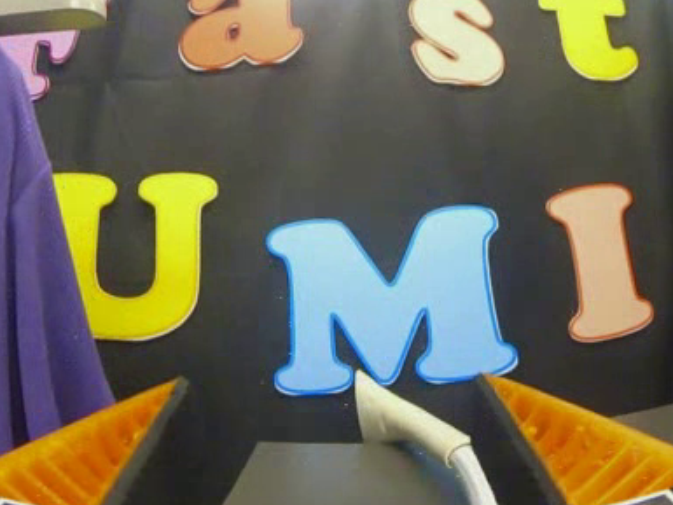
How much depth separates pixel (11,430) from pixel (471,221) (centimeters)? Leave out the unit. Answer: 54.2
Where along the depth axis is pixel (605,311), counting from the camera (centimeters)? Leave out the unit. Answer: 81.8
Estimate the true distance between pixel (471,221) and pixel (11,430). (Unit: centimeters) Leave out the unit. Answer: 70.9
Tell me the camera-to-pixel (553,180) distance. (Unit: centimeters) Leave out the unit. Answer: 86.8
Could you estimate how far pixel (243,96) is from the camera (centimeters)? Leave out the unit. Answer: 92.4
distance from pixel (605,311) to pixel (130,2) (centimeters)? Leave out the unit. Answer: 105.2
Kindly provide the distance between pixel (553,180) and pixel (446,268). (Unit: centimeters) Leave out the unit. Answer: 24.0
